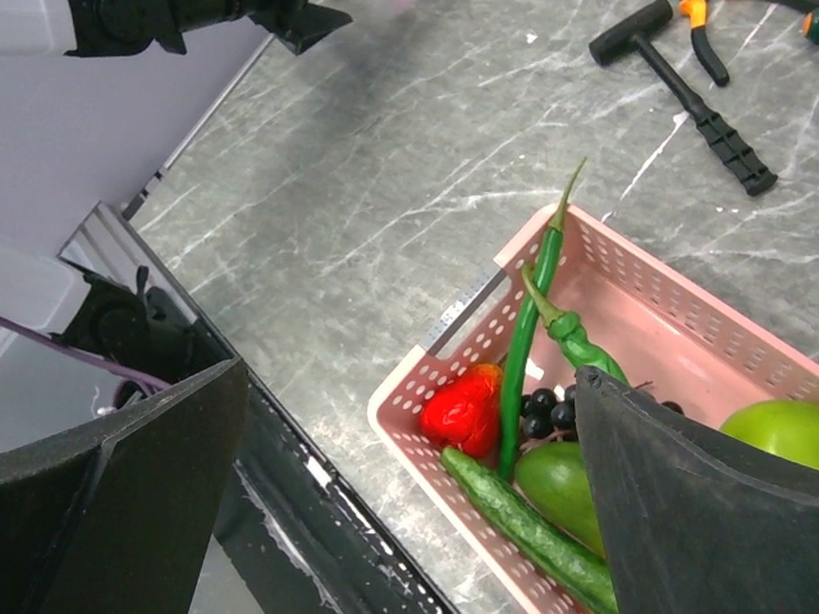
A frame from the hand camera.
The Euclidean distance from the gripper fingertips to the basket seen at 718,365 is 31.9 cm.
Relative to the end effector, the green apple seen at 792,429 falls on the right.
The camera sees the green apple seen at 792,429 at a depth of 29.8 cm.
